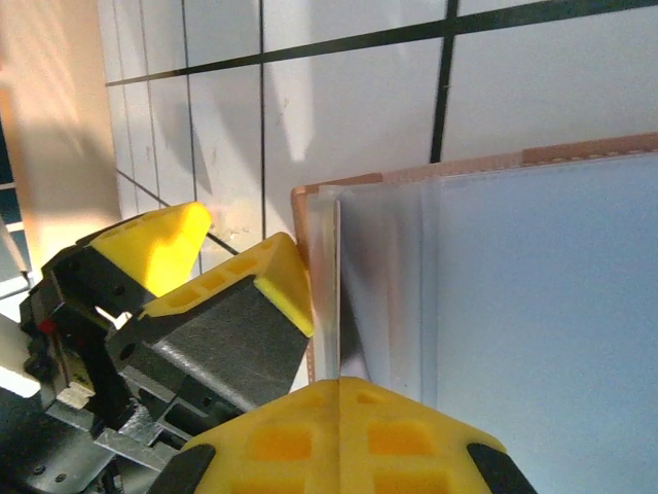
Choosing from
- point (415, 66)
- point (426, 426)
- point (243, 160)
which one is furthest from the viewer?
point (243, 160)

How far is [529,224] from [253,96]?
143 mm

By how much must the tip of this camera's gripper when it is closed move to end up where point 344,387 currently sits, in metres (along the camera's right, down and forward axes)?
(0.001, -0.006, -0.010)

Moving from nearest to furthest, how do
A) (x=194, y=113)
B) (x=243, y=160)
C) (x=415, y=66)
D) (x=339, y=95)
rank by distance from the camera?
(x=415, y=66), (x=339, y=95), (x=243, y=160), (x=194, y=113)

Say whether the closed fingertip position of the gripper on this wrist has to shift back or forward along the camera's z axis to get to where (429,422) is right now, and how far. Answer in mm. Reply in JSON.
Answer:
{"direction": "back", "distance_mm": 24}

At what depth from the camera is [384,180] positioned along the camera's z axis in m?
0.124

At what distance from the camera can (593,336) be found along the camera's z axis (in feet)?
0.245

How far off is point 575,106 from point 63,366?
0.171 metres

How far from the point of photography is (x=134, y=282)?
22.3cm

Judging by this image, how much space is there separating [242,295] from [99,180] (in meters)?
0.558

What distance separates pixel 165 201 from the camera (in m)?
0.343

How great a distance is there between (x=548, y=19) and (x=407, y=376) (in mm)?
95

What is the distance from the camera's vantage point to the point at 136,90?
0.362m

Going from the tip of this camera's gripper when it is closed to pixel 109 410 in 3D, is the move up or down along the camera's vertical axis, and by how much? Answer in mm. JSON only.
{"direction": "down", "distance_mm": 22}

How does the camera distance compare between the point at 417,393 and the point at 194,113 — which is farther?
the point at 194,113

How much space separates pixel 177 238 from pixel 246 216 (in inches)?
1.92

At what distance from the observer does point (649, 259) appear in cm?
6.6

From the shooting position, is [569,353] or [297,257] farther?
[297,257]

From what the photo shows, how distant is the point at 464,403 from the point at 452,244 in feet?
0.137

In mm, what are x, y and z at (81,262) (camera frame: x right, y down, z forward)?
(-126, 6, 206)

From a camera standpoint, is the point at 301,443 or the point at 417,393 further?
the point at 417,393

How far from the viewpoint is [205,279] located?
0.465ft

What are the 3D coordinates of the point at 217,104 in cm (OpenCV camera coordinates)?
(-6.1, -8.0, 22.1)

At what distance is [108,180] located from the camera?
1.933 feet

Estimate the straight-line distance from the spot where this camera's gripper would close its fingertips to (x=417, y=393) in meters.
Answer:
0.035

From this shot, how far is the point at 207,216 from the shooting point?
24.1 cm

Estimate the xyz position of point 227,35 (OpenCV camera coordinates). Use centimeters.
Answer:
(-4.9, -10.5, 19.7)
